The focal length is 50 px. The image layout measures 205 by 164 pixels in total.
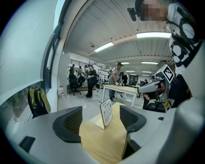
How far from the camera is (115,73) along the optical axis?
1.86 metres

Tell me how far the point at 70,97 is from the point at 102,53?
3.42 metres

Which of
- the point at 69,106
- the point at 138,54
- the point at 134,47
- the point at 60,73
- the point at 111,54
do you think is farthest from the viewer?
the point at 111,54

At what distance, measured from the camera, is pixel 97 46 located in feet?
8.15

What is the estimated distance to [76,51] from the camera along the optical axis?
2.78 meters

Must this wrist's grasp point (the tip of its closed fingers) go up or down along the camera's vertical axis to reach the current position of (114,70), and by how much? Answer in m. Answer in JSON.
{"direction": "up", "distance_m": 0.559}

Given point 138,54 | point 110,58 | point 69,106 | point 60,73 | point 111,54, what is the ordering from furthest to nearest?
point 110,58 → point 111,54 → point 138,54 → point 60,73 → point 69,106

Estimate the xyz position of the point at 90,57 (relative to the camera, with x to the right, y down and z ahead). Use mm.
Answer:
(-936, -2162, 3719)

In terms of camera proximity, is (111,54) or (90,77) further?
(111,54)

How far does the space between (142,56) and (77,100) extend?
4.48 meters

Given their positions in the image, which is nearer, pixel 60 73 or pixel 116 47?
pixel 60 73

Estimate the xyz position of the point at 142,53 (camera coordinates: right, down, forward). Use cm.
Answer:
(250.0, -184.1, 220.4)

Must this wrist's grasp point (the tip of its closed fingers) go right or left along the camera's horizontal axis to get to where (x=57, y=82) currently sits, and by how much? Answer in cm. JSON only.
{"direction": "left", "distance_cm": 176.4}

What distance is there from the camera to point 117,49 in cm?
246.9

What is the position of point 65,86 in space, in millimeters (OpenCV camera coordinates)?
(-1554, 142, 1758)

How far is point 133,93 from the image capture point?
3.084ft

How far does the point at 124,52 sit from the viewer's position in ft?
8.66

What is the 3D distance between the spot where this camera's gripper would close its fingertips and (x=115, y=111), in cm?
27.7

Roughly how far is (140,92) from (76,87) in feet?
8.57

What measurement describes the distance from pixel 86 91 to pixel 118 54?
10.950 feet

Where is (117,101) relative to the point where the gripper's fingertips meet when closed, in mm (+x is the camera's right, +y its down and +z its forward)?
(710, 777, 1974)

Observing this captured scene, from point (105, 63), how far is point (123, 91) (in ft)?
14.31

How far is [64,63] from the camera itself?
64.01 inches

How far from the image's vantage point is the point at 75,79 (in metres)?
2.61

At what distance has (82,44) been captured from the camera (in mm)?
2219

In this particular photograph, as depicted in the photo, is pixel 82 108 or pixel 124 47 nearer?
pixel 82 108

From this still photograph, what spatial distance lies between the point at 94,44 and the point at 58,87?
277.2 cm
